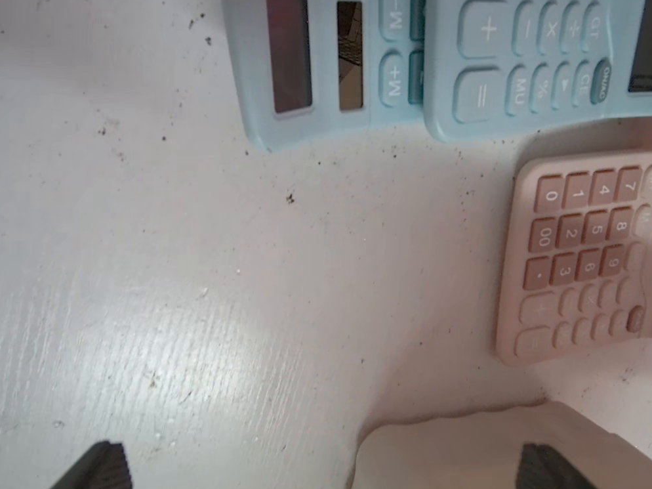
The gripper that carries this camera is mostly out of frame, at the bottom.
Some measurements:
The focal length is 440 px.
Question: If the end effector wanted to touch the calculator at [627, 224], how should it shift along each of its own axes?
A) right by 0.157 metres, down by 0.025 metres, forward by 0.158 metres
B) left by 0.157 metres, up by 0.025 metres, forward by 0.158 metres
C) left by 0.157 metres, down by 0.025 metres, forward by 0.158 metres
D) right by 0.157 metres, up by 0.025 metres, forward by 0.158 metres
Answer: A

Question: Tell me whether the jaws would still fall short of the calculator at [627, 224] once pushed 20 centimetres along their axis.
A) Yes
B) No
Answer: B

